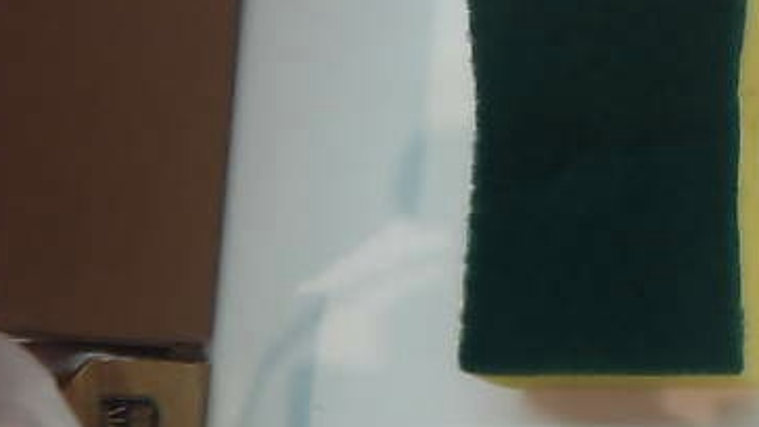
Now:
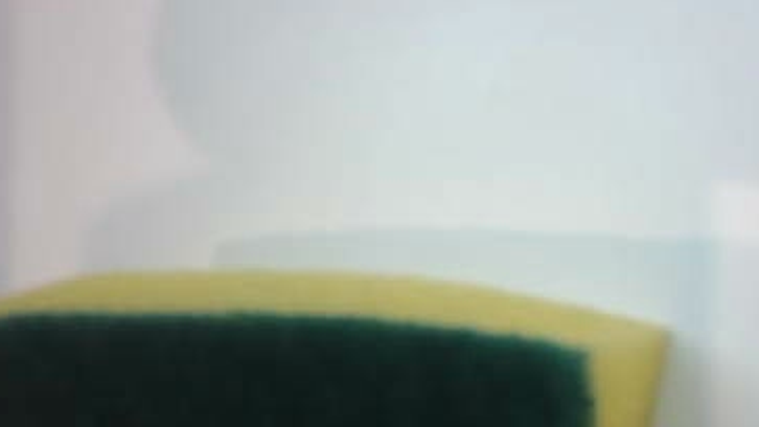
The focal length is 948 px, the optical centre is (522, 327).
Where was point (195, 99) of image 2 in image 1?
out of view
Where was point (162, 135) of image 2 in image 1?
out of view
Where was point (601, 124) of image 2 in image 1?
out of view
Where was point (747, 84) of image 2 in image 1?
out of view
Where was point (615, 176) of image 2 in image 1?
out of view
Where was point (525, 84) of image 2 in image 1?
out of view
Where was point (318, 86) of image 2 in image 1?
out of view
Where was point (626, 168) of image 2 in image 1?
out of view
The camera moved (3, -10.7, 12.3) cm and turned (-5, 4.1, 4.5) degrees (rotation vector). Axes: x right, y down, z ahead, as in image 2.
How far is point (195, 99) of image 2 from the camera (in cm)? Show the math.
Same point in image 1: out of view, so can't triangulate
Depth ~ 12.4 cm
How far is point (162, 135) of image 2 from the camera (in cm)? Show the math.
Same point in image 1: out of view, so can't triangulate
Depth ~ 12.6 cm
